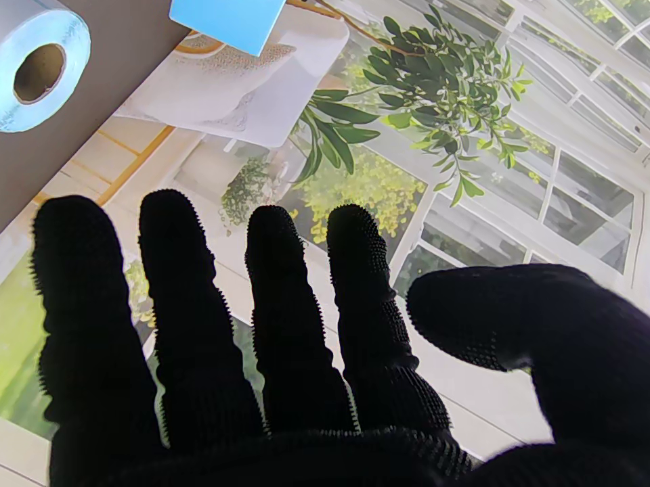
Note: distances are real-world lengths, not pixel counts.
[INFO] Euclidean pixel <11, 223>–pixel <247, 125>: 31.2 centimeters
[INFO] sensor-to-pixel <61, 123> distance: 37.0 centimeters
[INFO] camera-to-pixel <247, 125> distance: 50.4 centimeters
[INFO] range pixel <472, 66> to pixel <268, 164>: 42.6 centimeters
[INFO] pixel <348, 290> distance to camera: 11.0 centimeters
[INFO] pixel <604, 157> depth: 71.4 centimeters
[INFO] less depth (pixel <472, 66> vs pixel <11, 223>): pixel <11, 223>
